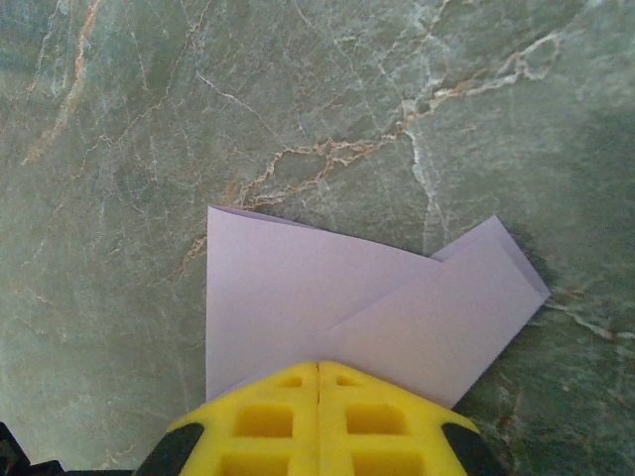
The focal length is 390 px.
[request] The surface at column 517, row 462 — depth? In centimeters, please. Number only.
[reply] 6.9
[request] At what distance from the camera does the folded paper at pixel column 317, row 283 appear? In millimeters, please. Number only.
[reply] 92
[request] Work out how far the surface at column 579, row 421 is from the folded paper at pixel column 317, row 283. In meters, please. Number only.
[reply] 0.055
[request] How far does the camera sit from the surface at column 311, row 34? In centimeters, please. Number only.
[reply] 8.7
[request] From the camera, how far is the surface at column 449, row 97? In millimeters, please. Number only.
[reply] 70
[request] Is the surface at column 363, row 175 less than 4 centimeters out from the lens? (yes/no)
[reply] No
